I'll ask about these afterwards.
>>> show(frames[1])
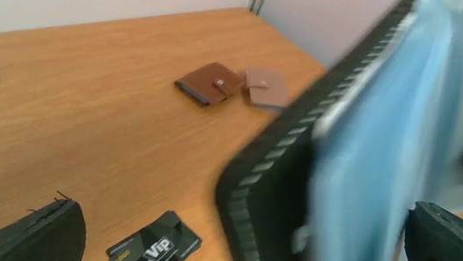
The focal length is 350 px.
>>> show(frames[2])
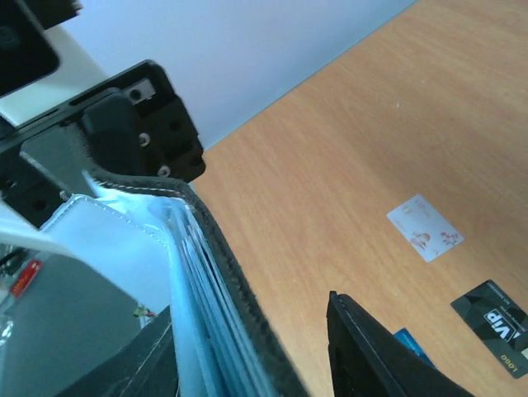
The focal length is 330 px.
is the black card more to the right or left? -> right
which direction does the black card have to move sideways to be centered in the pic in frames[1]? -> right
